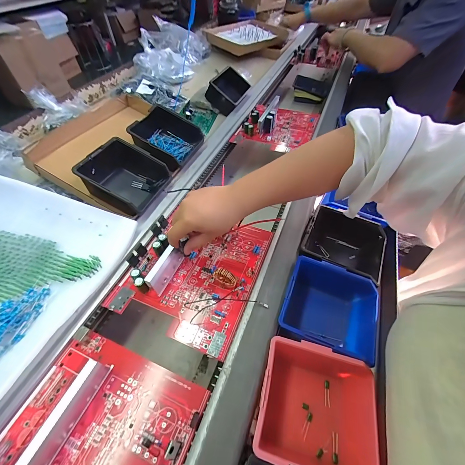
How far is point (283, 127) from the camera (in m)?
0.617
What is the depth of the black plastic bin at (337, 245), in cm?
42.1
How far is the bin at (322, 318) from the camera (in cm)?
35.6
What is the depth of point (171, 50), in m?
0.787
